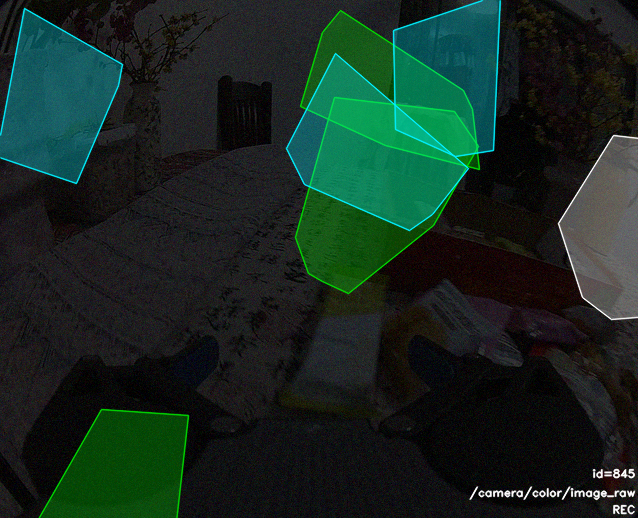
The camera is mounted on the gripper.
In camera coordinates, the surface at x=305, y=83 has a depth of 1634 millimetres.
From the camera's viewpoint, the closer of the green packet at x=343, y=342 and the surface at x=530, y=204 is the green packet at x=343, y=342.
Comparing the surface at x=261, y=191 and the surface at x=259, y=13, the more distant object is the surface at x=259, y=13.
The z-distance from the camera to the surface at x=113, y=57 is 321 millimetres.
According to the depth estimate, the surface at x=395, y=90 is 1736 millimetres from the camera.
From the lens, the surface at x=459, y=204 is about 433 millimetres away.
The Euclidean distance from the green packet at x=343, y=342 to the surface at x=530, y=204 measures 4081 millimetres.
